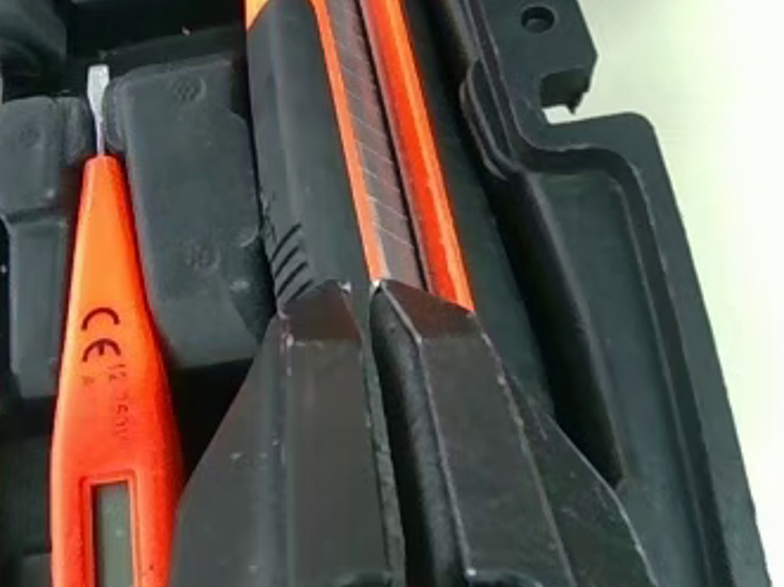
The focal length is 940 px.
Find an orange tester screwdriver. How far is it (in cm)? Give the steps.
Location: (112, 476)
Edge pixels: (50, 473), (181, 473)
Span in the image = 181 - 50 = 131 px
Real span ≈ 1.7 cm
Depth = focal length · real span / span in the image = 940 · 1.7 / 131 = 12.2 cm
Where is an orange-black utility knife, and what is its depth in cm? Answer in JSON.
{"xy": [349, 86], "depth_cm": 13.5}
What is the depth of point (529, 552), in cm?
6.0
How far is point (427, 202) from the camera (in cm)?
12.9
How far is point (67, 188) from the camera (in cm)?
14.5
